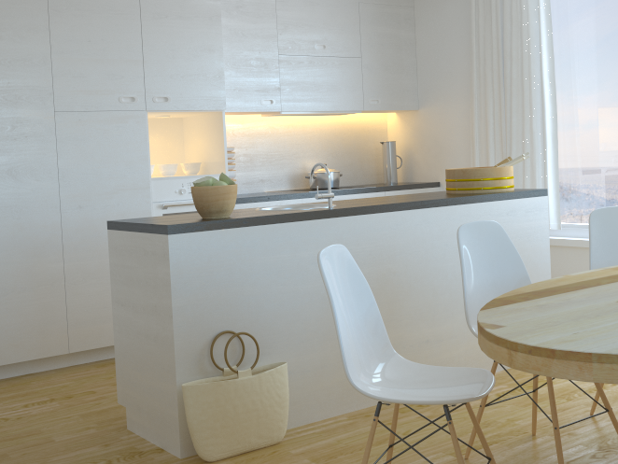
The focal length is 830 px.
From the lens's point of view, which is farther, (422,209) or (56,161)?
(56,161)

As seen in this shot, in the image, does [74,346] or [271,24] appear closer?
[74,346]

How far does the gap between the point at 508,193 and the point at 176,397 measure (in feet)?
7.15

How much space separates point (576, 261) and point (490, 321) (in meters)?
3.86

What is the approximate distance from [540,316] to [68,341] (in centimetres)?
337

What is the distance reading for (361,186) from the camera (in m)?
6.71

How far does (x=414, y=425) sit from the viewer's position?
3.69 metres

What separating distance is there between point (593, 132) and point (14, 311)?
3.95 m

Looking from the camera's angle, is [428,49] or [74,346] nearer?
[74,346]

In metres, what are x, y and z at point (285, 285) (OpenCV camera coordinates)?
(-0.11, 0.23, 3.65)

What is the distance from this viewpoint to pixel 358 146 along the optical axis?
276 inches

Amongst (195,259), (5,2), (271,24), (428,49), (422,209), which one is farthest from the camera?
(428,49)

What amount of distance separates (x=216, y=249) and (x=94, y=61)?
6.86 feet

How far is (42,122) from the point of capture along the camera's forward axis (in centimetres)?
476

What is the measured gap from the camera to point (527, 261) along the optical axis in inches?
183

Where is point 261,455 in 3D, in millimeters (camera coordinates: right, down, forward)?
(-193, 900, 3383)

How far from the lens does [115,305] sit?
3.76m

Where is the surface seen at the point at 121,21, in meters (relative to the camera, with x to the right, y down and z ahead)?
(-1.16, -1.31, 5.03)

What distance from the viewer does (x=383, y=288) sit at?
4003 mm

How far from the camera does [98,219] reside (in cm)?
500

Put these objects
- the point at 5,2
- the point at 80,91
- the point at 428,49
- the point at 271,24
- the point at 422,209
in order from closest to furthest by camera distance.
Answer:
the point at 422,209 < the point at 5,2 < the point at 80,91 < the point at 271,24 < the point at 428,49

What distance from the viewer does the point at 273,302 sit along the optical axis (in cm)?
362

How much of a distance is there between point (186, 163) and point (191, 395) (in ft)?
8.79
